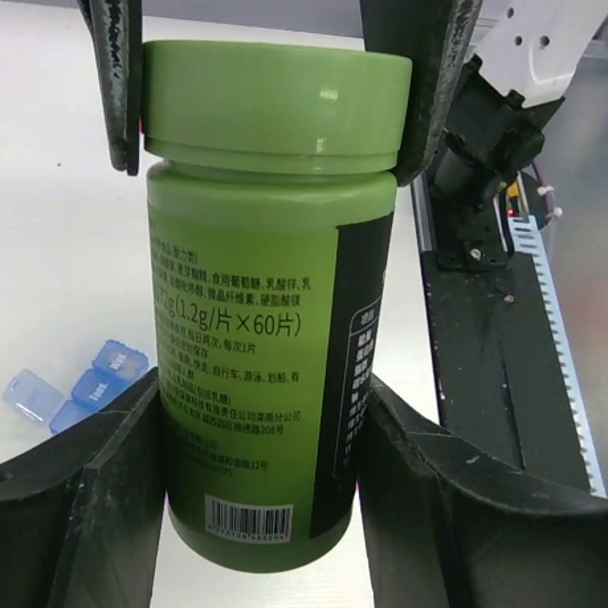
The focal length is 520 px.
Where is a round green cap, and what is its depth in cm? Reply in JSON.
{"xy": [282, 109], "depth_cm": 7.6}
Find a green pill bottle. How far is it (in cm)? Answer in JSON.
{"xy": [276, 138], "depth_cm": 7.7}
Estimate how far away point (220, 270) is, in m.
0.088
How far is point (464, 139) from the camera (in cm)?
44.9
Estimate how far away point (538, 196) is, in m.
0.557
